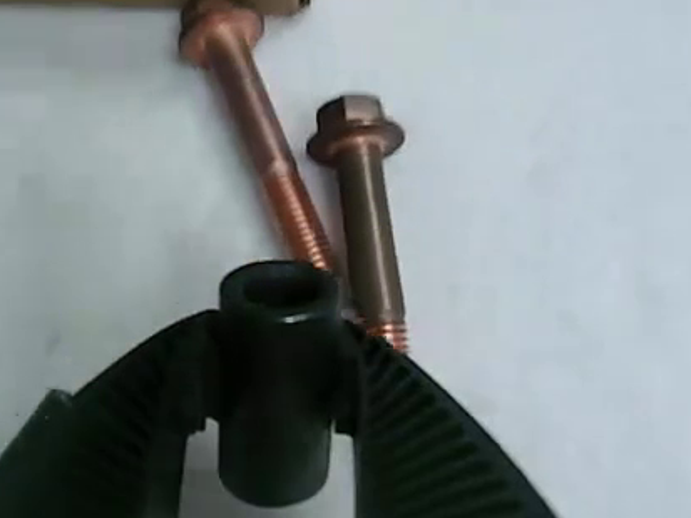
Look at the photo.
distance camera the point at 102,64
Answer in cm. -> 18.7 centimeters
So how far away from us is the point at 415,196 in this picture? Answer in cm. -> 16.6 centimeters
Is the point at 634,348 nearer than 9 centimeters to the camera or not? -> no
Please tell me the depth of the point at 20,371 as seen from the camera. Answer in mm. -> 162 millimeters
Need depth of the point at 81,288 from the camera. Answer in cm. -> 16.7 centimeters
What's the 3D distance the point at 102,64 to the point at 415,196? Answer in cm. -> 8.7 centimeters
